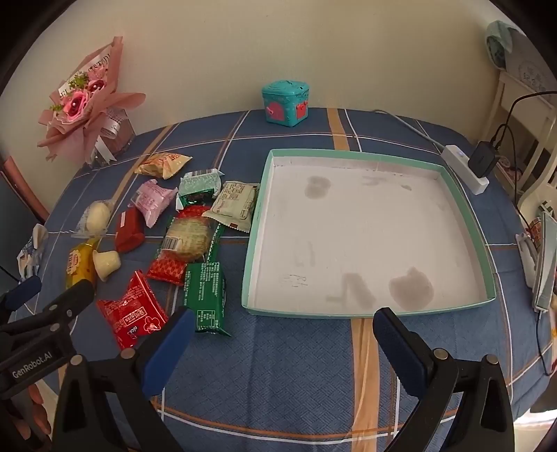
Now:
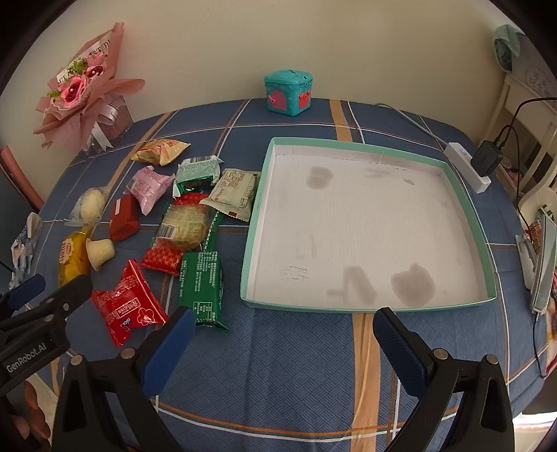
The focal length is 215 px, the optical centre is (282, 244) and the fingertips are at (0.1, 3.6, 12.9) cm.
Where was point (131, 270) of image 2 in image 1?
[137, 280]
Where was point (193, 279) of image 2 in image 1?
[196, 288]
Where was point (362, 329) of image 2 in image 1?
[361, 334]
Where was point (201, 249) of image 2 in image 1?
[204, 260]
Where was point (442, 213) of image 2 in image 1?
[440, 216]
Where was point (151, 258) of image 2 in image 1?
[156, 268]
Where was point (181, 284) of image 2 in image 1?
[185, 294]
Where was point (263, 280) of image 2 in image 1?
[263, 288]
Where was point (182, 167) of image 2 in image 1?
[184, 180]
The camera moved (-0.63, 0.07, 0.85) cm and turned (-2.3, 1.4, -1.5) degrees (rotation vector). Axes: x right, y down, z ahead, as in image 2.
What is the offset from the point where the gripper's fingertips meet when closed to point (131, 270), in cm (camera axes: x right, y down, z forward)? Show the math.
Match in image 1: (137, 280)
Lens distortion: too large to triangulate
Depth by eye ≈ 18.0 cm
Right of the camera ≈ -15.5 cm
Down from the camera ≈ 2.6 cm
Offset = (right, down, depth) - fingertips = (-15.5, 2.6, 18.0) - (0.1, 3.6, 12.9) = (-15.6, -1.0, 5.1) cm
Would closing now pinch that exact spot? no
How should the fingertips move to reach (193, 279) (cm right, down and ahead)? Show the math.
Match in image 1: (196, 288)
Lens distortion: small
With the camera's turn undone = (196, 288) rotated by (2.3, -1.4, 1.5) degrees = (189, 277)
Shift in x = 189 - 193 = -4 px, too small to triangulate
Depth by eye ≈ 18.6 cm
Right of the camera ≈ -8.3 cm
Down from the camera ≈ 3.2 cm
Offset = (right, down, depth) - fingertips = (-8.3, 3.2, 18.6) - (0.1, 3.6, 12.9) = (-8.4, -0.4, 5.7) cm
Would closing now pinch that exact spot? no
